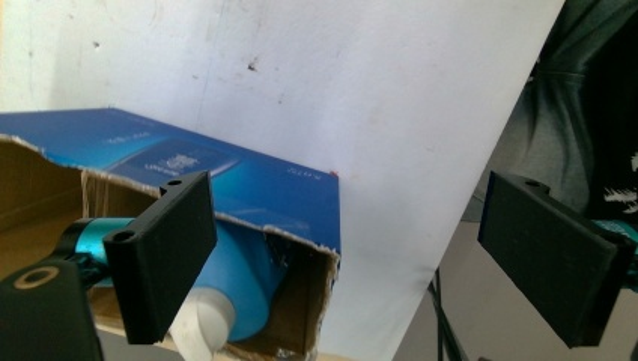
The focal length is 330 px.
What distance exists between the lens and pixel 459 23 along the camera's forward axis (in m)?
0.30

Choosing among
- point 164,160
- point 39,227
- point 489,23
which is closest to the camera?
point 164,160

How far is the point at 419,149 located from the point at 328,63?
126mm

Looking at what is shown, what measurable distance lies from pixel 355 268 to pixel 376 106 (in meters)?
0.18

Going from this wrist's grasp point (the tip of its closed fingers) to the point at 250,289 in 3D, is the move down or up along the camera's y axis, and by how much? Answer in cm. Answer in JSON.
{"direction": "down", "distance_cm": 5.8}

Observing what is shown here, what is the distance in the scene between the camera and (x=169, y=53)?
1.055 ft

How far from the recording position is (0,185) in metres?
0.25

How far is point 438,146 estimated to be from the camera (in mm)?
335

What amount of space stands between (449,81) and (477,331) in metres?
1.15

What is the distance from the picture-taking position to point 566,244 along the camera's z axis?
0.07 metres

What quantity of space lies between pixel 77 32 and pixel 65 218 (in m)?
0.18

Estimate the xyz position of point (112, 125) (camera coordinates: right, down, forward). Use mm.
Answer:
(-176, -47, 276)

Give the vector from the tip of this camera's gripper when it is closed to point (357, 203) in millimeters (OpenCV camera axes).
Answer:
(32, 18, 242)

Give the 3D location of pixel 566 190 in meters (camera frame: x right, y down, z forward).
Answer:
(0.324, 0.013, 0.425)

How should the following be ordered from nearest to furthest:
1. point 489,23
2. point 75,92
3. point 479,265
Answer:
point 489,23 < point 75,92 < point 479,265

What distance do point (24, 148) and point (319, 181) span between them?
0.24 meters

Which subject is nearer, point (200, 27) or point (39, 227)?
point (39, 227)

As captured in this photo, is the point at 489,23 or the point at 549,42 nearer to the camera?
the point at 489,23

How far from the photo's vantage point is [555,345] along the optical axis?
1.17 meters

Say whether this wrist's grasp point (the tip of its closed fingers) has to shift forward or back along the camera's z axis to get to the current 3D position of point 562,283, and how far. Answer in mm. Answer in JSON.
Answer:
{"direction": "back", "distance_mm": 40}

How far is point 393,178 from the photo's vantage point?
0.35 metres

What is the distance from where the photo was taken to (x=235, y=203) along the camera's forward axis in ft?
0.66

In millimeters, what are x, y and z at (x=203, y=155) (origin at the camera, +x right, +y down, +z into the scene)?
(-97, -21, 274)

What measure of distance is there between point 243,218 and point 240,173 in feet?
0.27

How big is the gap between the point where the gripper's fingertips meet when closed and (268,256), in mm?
125

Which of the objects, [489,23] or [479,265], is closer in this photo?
[489,23]

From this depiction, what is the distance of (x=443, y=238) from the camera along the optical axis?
362 mm
